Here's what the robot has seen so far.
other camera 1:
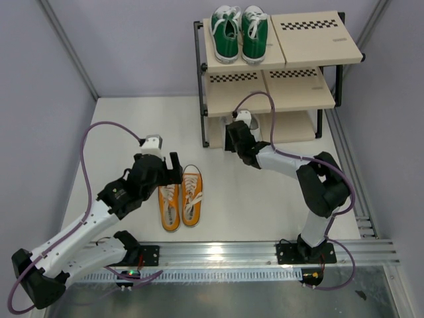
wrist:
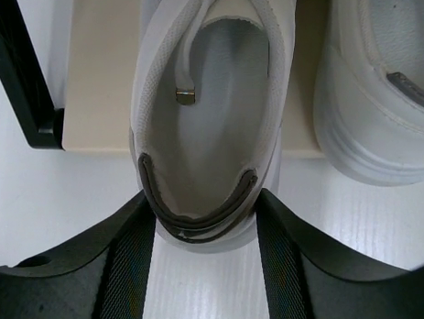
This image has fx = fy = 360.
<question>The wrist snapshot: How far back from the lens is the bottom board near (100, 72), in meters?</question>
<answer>0.211 m</answer>
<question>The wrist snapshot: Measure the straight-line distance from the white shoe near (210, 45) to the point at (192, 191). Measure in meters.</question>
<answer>0.064 m</answer>
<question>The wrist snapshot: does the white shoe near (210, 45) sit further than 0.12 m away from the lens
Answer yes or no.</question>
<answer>yes</answer>
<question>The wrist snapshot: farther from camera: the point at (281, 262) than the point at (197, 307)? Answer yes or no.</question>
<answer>no</answer>
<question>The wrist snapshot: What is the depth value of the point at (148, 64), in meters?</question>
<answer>0.123 m</answer>
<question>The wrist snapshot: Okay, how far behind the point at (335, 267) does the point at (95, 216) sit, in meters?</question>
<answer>0.157 m</answer>
